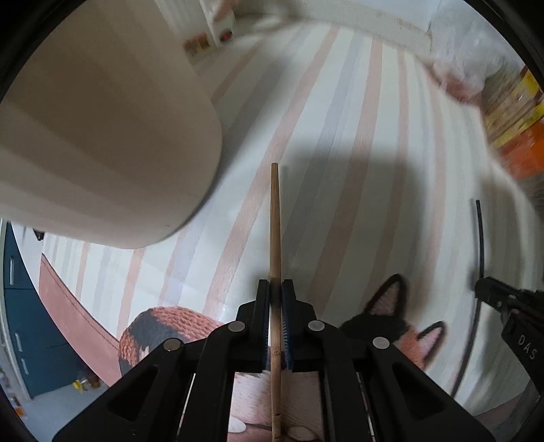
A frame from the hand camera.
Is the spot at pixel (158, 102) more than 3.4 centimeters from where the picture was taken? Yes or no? Yes.
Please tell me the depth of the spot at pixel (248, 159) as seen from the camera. 15.5 centimeters.
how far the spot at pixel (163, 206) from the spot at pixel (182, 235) 4.0 centimeters.
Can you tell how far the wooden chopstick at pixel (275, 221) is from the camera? 13.7 centimeters.
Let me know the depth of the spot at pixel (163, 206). 11.3 centimeters.
